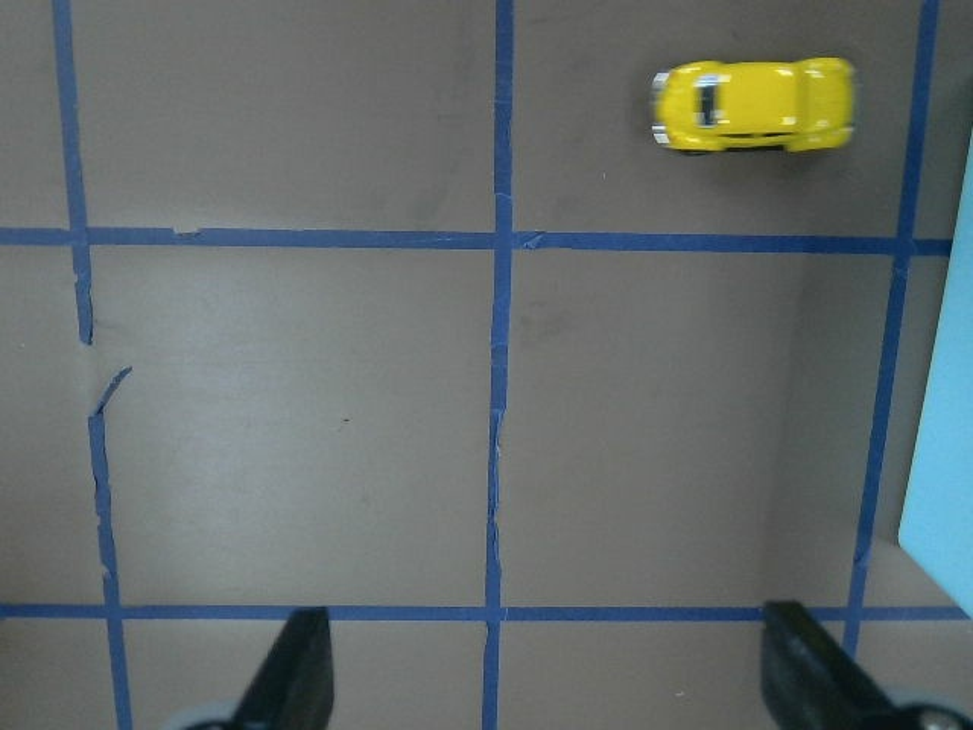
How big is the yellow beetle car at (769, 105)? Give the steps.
Physical size ≈ 10.2 cm
Endpoints: (655, 107), (853, 104)
Size in pixels = √((853 - 655)² + (107 - 104)²) = 198 px
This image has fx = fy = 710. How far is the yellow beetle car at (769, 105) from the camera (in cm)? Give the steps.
Depth = focal length · physical size / size in pixels = 710 · 10.2 / 198 = 36.6 cm
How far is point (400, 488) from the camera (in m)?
0.442
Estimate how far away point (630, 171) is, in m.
0.406
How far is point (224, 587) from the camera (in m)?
0.453
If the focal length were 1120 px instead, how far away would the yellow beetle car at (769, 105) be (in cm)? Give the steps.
Depth = focal length · physical size / size in pixels = 1120 · 10.2 / 198 = 57.7 cm
